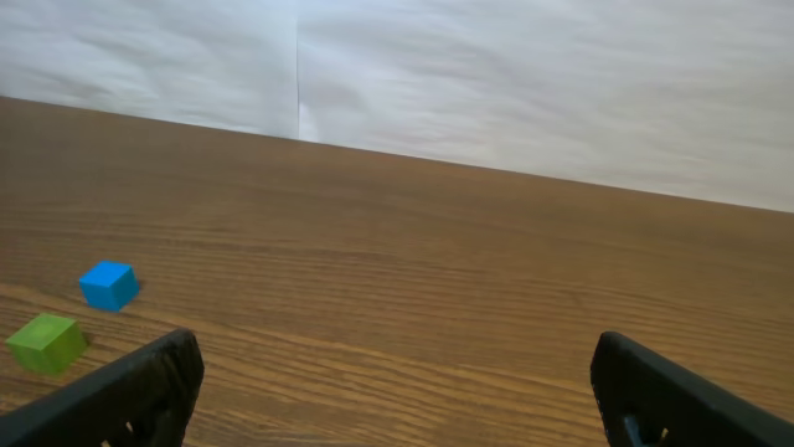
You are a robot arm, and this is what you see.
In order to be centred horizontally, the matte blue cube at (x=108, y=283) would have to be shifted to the right.
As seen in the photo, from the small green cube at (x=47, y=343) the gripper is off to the right.
